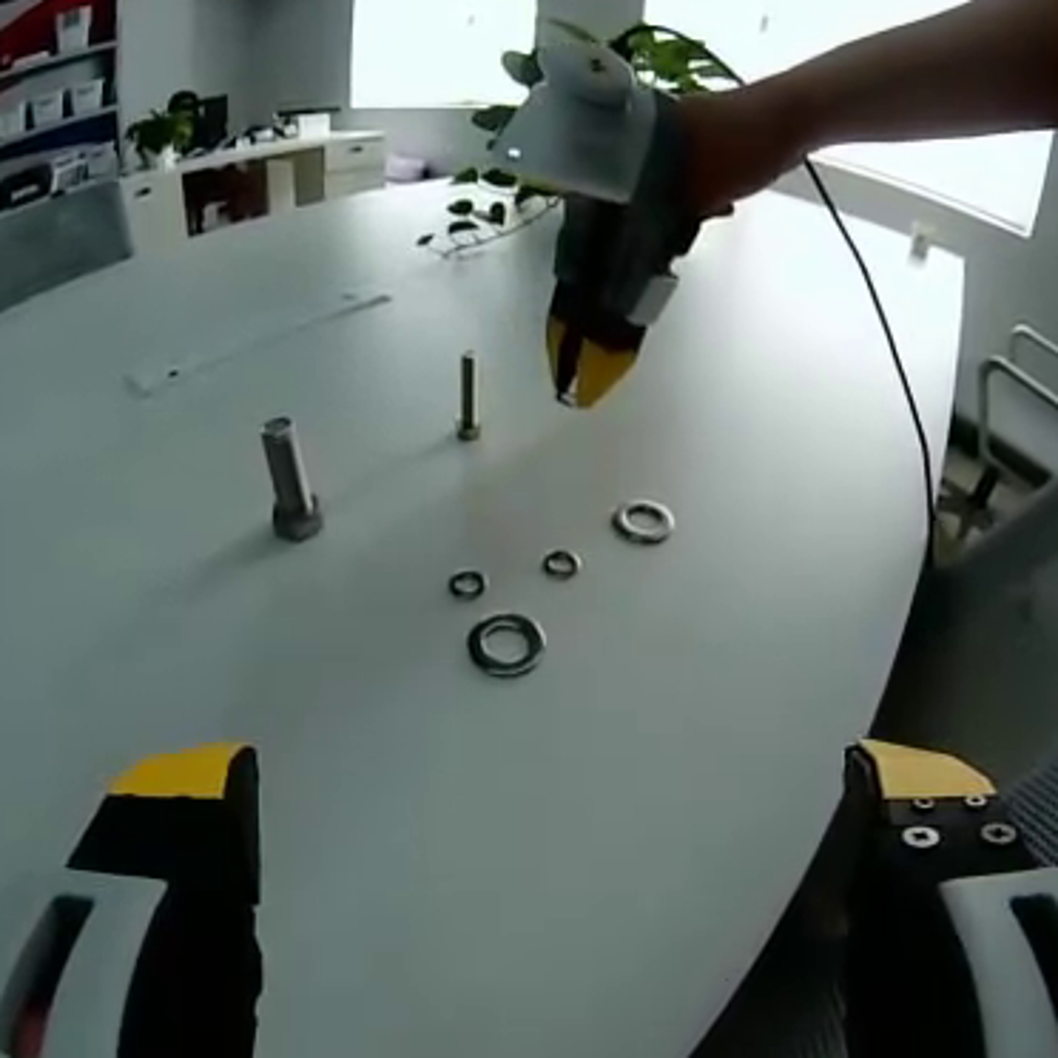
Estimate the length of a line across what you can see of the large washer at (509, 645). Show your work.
Real size ≈ 3.5 cm
Edges: (467, 645), (544, 645)
Size in pixels = 544 − 467 = 77 px
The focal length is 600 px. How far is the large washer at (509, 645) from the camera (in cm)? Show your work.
Distance from the camera = focal length × real size ÷ size in pixels = 600 × 3.5 ÷ 77 = 27.3 cm
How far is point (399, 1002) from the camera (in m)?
0.14
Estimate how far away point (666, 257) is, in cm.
27.8
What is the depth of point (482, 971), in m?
0.15
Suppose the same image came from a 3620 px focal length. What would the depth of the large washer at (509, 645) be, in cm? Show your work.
Distance from the camera = focal length × real size ÷ size in pixels = 3620 × 3.5 ÷ 77 = 164.5 cm
